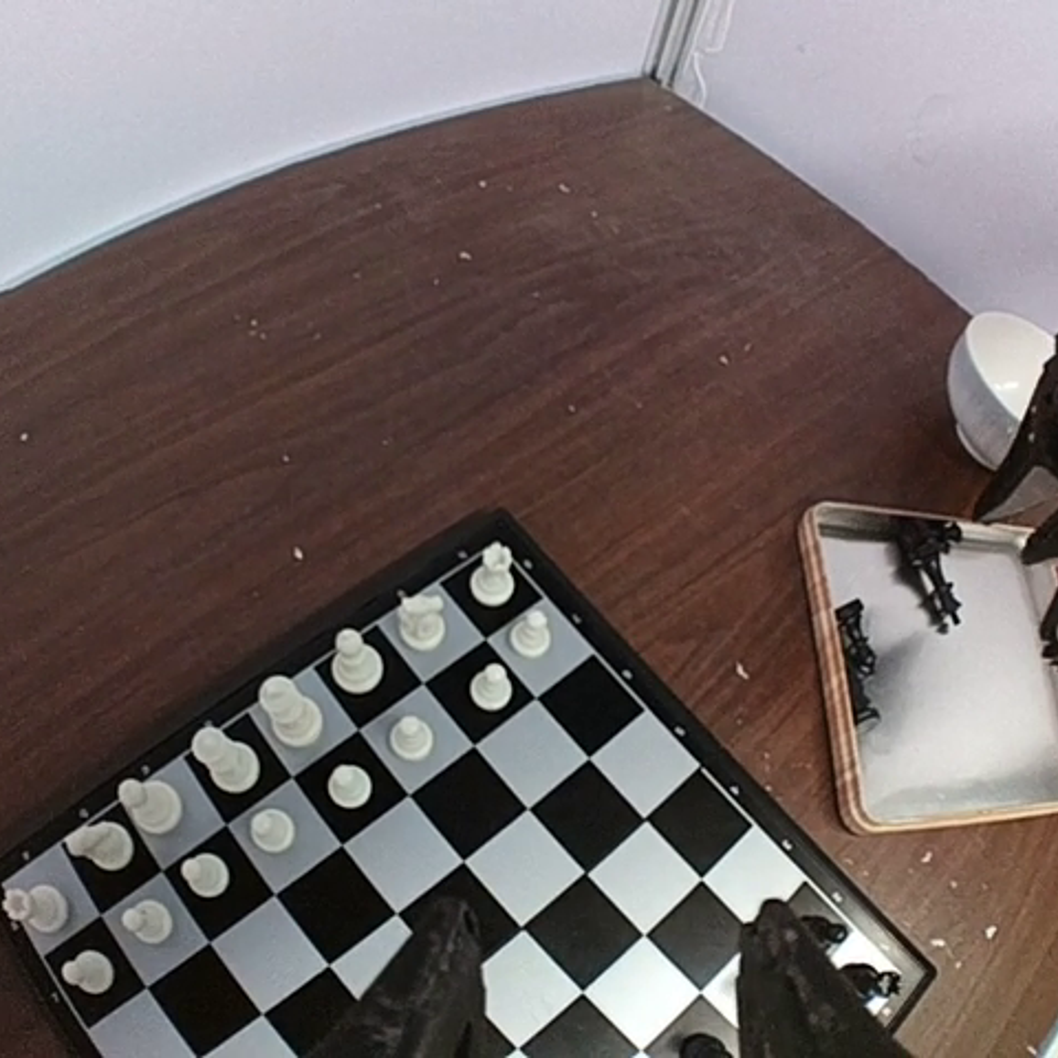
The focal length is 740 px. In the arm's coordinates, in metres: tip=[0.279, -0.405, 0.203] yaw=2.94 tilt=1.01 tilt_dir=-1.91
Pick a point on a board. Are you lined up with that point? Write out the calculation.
Board: at (611, 847)
Where the gripper would land if it went straight down: (504, 958)
Error right in the picture ≈ 0.037 m
Error up in the picture ≈ 0.043 m
Picture right, in the arm's axes = (cos(yaw), sin(yaw)) = (cos(2.94), sin(2.94)) = (-0.980, 0.200)
Picture up, in the arm's axes = (-sin(yaw), cos(yaw)) = (-0.200, -0.980)
Move = error right * picture right + error up * picture up = 0.037 * (-0.980, 0.200) + 0.043 * (-0.200, -0.980) = (-0.045, -0.035) m
New position = tip + move = (0.279, -0.405) + (-0.045, -0.035) = (0.234, -0.440) m
Distance to move = sqrt((-0.045)^2 + (-0.035)^2) = 0.057 m
Lined up (within 0.02 m)? 0.057 >= 0.02, so no
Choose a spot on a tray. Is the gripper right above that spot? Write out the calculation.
Tray: at (984, 737)
Where the gripper would land if it went straight down: (504, 958)
Error right in the picture ≈ 0.236 m
Error up in the picture ≈ 0.098 m
Picture right, in the arm's axes = (cos(yaw), sin(yaw)) = (cos(2.94), sin(2.94)) = (-0.980, 0.200)
Picture up, in the arm's axes = (-sin(yaw), cos(yaw)) = (-0.200, -0.980)
Move = error right * picture right + error up * picture up = 0.236 * (-0.980, 0.200) + 0.098 * (-0.200, -0.980) = (-0.251, -0.049) m
New position = tip + move = (0.279, -0.405) + (-0.251, -0.049) = (0.028, -0.454) m
Distance to move = sqrt((-0.251)^2 + (-0.049)^2) = 0.256 m
Lined up (within 0.02 m)? 0.256 >= 0.02, so no
